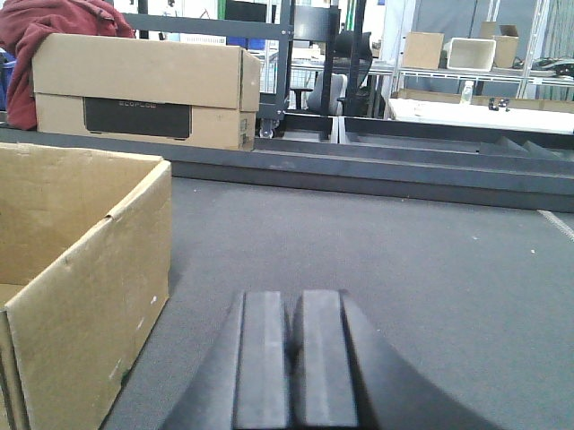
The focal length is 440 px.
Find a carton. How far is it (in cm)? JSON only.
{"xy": [174, 93], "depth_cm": 97.0}
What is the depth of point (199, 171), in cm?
99.0
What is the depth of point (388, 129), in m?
1.78
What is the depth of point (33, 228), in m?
0.57
